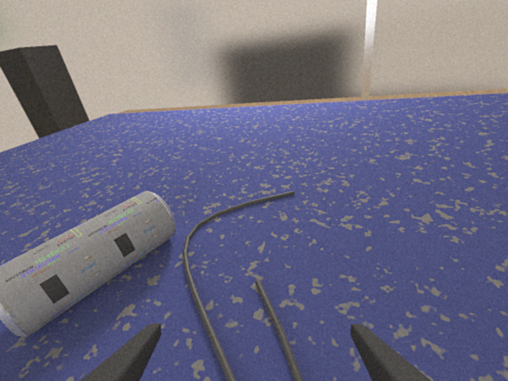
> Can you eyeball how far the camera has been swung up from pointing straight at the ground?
61°.
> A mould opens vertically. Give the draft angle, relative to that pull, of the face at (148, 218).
34°.
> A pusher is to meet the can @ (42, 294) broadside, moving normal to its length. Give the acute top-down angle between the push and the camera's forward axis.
51°.
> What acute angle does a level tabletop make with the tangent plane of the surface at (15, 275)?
25°.
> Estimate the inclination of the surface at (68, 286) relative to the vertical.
7°.
